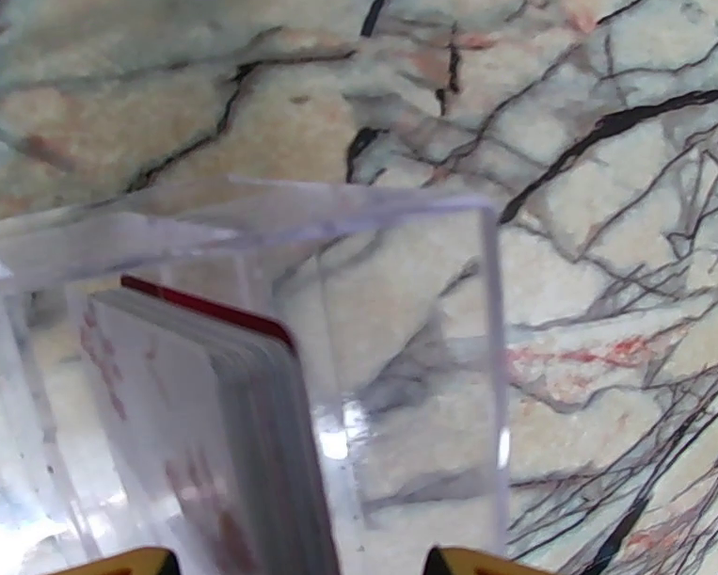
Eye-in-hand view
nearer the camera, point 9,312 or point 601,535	Point 9,312.
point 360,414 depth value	161 millimeters.
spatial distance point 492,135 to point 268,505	112 millimeters.
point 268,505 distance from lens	80 millimeters.
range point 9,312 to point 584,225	153 millimeters.
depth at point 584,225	175 millimeters.
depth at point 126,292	109 millimeters.
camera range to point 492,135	157 millimeters.
